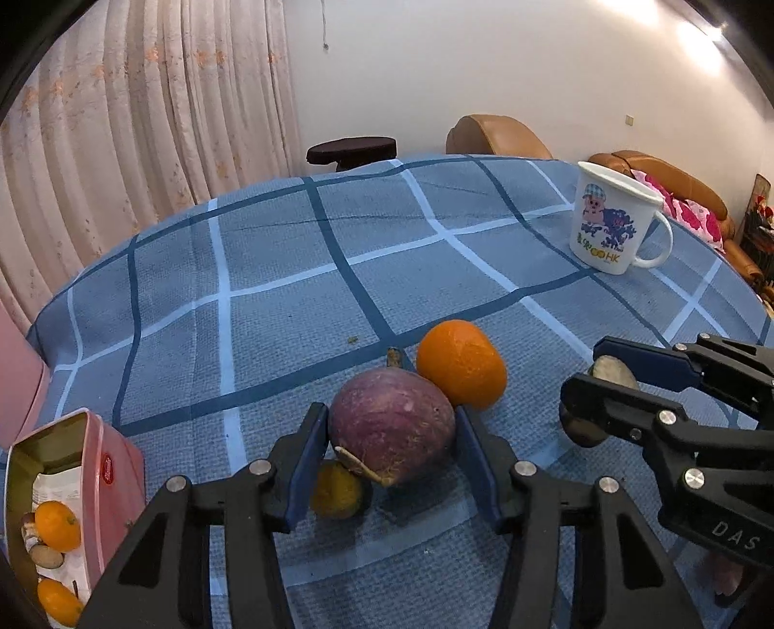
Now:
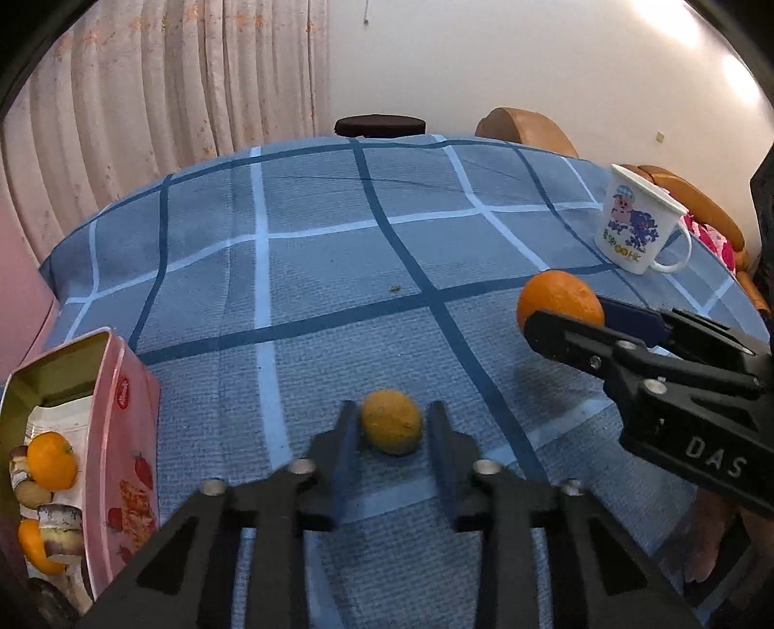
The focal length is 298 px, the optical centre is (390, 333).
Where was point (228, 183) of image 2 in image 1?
[189, 241]
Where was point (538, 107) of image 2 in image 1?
[505, 109]
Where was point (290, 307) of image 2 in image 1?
[251, 370]
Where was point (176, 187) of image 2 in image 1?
[141, 249]
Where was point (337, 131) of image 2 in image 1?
[309, 160]
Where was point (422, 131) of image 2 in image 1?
[392, 151]
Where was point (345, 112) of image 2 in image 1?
[316, 138]
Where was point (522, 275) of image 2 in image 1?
[490, 299]
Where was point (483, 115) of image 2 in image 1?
[452, 125]
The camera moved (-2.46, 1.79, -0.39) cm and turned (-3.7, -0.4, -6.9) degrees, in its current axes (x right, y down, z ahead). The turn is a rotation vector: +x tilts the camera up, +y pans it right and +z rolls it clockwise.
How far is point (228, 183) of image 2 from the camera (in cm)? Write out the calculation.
Same point in image 1: (189, 241)
Lens distortion: too large to triangulate
Estimated depth: about 23.0 cm
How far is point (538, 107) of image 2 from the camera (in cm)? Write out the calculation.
Same point in image 1: (505, 109)
Lens distortion: too large to triangulate
Estimated depth: about 161.0 cm
